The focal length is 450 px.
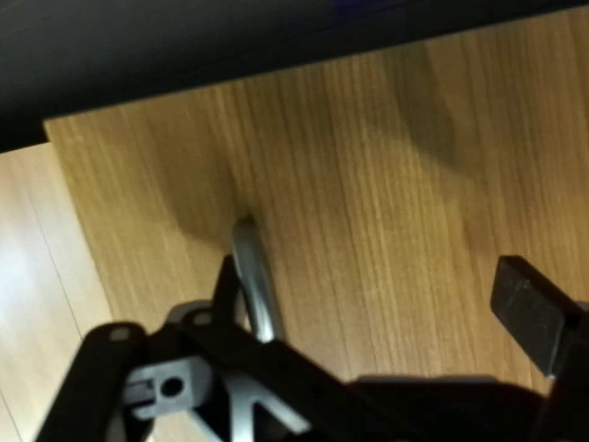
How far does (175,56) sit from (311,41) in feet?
0.844

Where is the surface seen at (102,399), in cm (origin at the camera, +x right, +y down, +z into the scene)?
(-3.6, 3.4, 8.5)

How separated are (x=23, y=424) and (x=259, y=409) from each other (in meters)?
0.867

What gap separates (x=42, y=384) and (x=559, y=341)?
0.781 metres

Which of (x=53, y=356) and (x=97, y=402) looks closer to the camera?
(x=97, y=402)

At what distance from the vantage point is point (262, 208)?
171 millimetres

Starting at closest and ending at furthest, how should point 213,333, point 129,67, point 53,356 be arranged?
point 213,333 → point 53,356 → point 129,67

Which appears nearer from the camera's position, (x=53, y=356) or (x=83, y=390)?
(x=83, y=390)

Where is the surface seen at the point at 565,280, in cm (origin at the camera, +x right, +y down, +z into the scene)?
(10.2, 2.3, 17.1)

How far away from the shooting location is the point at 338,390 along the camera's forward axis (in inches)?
3.26

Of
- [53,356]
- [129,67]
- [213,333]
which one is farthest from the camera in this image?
[129,67]

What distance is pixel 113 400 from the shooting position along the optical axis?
0.085 m

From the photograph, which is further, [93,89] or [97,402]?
[93,89]

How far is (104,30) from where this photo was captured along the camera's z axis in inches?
32.72

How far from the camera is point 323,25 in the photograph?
664 millimetres

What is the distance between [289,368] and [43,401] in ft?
2.598

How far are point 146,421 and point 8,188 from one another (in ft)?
2.061

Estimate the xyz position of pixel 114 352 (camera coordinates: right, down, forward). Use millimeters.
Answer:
(-39, 29, 98)

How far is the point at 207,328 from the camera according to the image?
0.108 metres

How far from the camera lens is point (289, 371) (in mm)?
87

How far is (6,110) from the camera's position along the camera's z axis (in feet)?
3.290

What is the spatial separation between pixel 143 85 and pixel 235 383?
2.727ft

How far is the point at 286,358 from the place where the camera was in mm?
91
